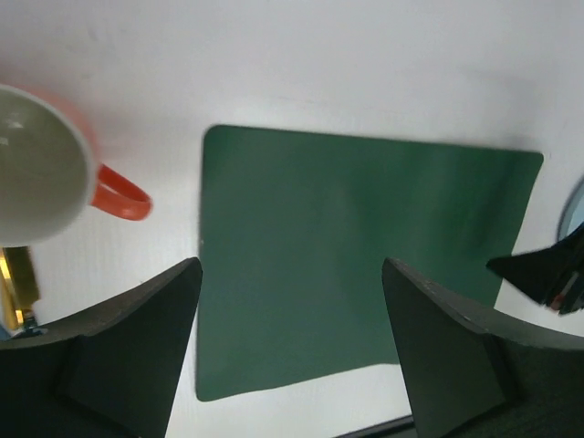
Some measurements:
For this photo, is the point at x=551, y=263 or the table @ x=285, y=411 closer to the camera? the point at x=551, y=263
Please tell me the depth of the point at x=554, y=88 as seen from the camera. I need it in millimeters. 436 millimeters
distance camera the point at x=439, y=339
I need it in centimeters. 9.2 centimeters
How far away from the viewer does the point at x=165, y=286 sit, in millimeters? 111 millimeters
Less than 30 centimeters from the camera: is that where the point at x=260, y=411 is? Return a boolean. false
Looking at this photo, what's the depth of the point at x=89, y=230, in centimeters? 29.6 centimeters
